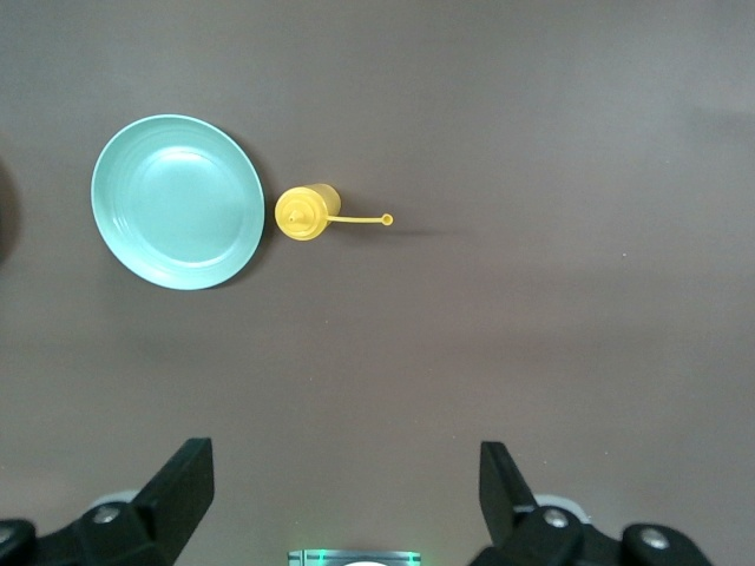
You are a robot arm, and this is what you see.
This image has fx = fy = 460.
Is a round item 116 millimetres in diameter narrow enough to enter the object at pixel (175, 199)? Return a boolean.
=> True
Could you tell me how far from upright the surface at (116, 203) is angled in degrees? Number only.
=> 61
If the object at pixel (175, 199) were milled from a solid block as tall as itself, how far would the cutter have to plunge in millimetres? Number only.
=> 21
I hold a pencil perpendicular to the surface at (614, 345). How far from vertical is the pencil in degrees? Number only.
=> 0
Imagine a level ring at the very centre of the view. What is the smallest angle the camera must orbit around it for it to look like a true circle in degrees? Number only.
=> 14
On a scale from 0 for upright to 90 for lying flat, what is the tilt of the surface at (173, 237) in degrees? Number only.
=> 89
